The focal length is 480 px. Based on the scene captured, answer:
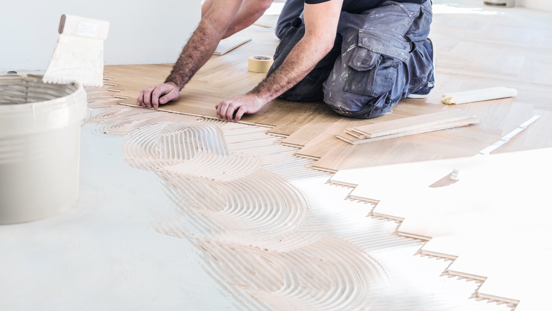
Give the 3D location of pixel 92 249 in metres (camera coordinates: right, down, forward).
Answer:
(-0.44, 0.22, 1.15)

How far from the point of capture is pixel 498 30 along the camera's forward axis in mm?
4324

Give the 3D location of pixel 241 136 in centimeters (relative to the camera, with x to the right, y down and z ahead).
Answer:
(-13, -7, 184)

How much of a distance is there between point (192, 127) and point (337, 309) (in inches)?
43.3

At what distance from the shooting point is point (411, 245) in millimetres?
1237

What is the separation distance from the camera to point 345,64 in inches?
82.7

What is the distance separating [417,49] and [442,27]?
2.35m

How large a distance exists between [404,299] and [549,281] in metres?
0.36

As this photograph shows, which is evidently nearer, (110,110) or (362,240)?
(362,240)

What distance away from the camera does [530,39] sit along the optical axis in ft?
13.0

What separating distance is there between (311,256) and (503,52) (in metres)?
2.91

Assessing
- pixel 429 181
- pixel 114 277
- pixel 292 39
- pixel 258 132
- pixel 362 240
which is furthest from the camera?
pixel 292 39

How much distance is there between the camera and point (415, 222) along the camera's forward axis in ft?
4.31

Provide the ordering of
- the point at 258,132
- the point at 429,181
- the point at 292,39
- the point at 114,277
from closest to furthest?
the point at 114,277 < the point at 429,181 < the point at 258,132 < the point at 292,39

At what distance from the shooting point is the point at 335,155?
1719 millimetres

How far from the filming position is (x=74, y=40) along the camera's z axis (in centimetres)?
119

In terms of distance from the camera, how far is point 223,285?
3.46 ft

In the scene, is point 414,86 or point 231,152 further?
point 414,86

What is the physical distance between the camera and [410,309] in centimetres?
100

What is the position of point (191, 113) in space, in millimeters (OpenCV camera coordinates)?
(-358, -177, 2047)

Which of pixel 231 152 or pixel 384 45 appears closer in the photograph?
pixel 231 152

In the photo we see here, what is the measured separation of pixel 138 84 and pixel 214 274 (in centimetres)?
161

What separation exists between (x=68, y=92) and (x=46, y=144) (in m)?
0.17
